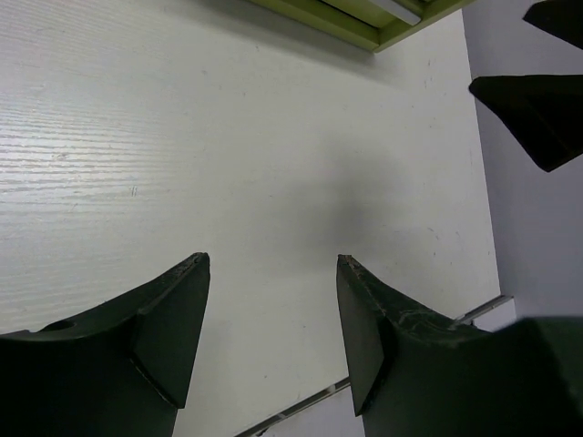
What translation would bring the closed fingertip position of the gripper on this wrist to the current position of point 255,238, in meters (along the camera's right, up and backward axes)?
(-0.021, 0.002, -0.171)

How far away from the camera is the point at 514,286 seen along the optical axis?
27.18 inches

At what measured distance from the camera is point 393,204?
1.518 ft

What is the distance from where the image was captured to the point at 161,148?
0.27 meters

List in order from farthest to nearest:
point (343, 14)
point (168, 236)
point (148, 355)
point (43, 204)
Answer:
point (343, 14) → point (168, 236) → point (43, 204) → point (148, 355)

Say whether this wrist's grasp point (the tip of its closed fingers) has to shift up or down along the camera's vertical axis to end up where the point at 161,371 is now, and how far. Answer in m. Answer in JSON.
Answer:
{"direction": "down", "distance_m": 0.023}

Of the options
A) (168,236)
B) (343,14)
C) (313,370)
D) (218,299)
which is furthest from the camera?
(343,14)

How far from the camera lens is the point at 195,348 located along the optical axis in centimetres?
12.6

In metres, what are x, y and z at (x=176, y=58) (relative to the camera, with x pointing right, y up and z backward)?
(-0.088, 0.132, -0.287)

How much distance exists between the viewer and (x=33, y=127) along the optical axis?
220 mm

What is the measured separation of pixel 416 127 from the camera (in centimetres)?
52.2

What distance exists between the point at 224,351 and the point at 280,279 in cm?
8.1

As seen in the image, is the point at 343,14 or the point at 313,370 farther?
the point at 343,14

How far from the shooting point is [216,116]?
0.31m

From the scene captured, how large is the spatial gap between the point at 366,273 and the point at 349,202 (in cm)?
29.5

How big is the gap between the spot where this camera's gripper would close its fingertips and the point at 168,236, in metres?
0.14

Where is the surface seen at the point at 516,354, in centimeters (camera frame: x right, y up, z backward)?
(2.5, -1.4, -3.8)

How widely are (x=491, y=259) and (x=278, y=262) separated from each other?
49.9cm

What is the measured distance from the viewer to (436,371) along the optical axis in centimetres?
5.2

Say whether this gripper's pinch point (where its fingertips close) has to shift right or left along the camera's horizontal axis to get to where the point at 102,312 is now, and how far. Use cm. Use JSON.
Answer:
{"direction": "left", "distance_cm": 3.8}

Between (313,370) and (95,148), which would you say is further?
(313,370)

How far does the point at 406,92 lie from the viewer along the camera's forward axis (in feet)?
1.69

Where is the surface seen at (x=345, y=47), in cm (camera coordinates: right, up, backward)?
(7.4, 21.2, -43.2)

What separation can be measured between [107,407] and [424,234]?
1.622 feet

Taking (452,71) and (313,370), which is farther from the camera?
(452,71)

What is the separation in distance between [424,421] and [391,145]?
1.475ft

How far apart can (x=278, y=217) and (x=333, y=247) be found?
80 mm
